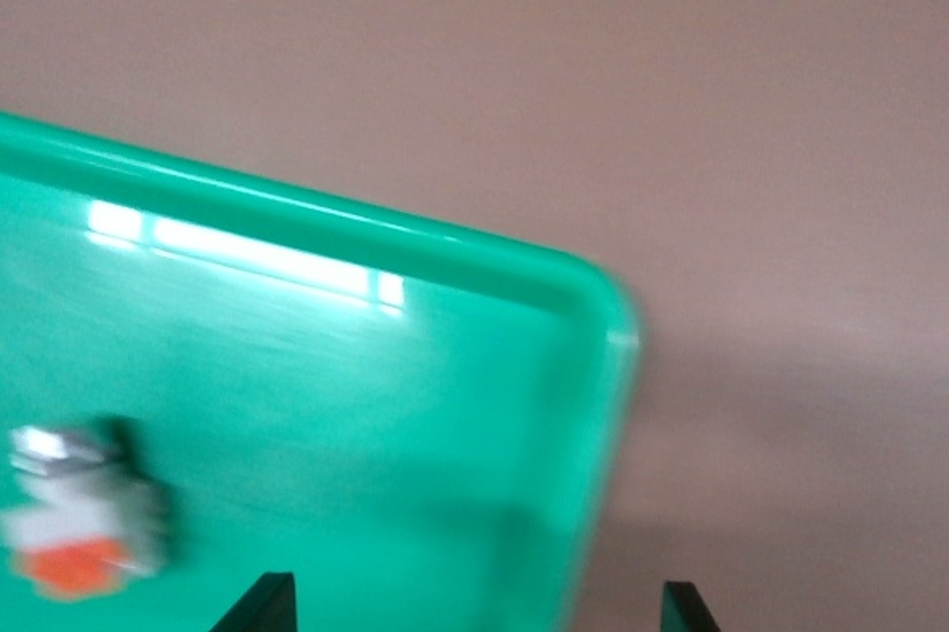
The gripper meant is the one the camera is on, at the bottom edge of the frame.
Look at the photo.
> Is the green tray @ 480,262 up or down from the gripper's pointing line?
Move up.
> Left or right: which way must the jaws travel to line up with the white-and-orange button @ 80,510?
Easy: left.
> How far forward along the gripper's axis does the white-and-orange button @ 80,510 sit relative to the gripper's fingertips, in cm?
6.0 cm from the fingertips.
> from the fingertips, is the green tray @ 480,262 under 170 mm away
Yep
